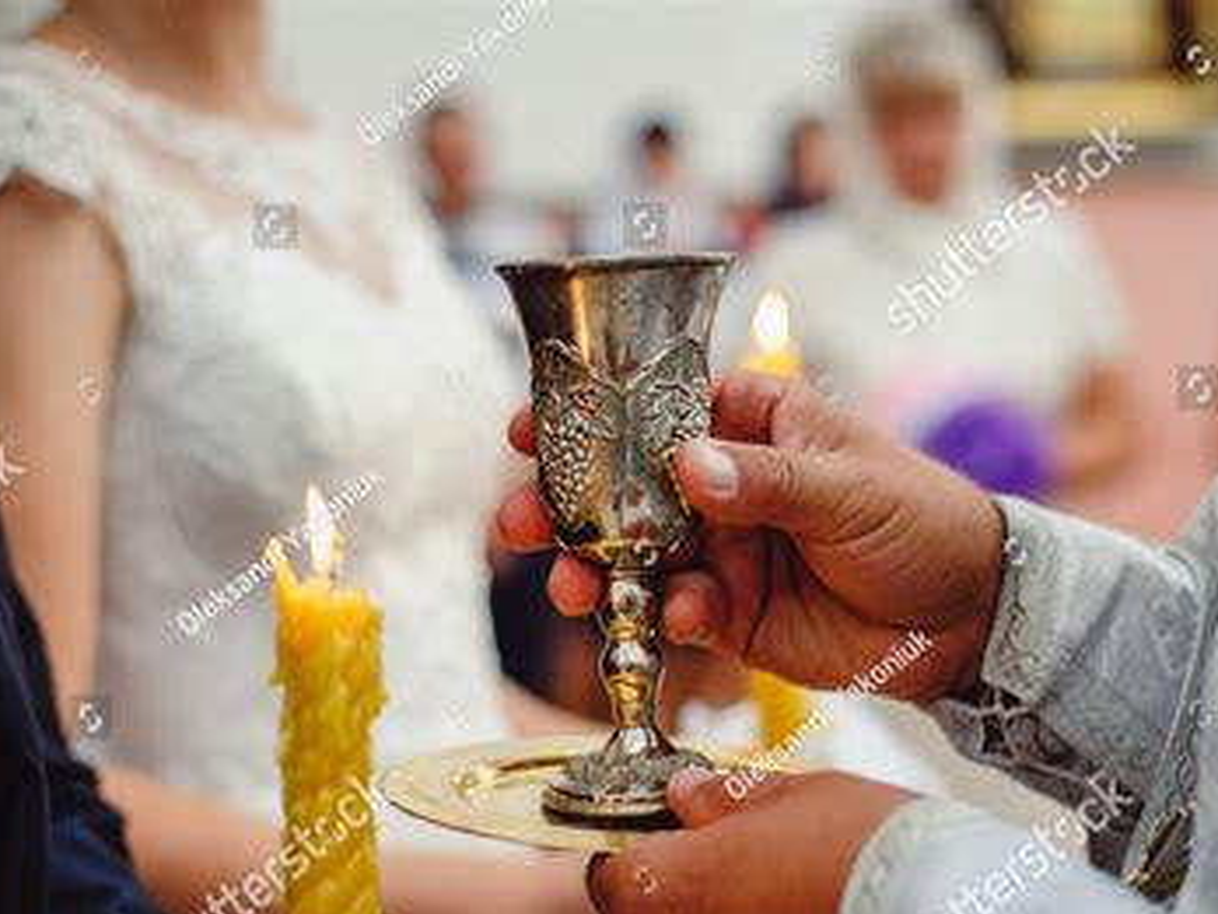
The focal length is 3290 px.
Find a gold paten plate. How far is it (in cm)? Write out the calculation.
Location: (516, 793)
Edge pixels: (379, 789), (775, 768)
Apparent size = √((775 - 379)² + (789 - 768)²) = 397 px
True size ≈ 12.1 cm
Depth = focal length · true size / apparent size = 3290 · 12.1 / 397 = 100.3 cm
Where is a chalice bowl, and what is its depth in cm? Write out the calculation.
Location: (621, 481)
Edge pixels: (621, 257), (621, 824)
Apparent size = 824 - 257 = 567 px
True size ≈ 17.3 cm
Depth = focal length · true size / apparent size = 3290 · 17.3 / 567 = 100.4 cm
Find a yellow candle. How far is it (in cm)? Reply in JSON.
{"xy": [330, 831], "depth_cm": 93.7}
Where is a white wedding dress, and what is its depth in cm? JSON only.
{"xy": [239, 464], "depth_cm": 137.4}
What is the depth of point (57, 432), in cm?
129.9
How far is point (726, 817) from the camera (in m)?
0.966
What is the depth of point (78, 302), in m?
1.318
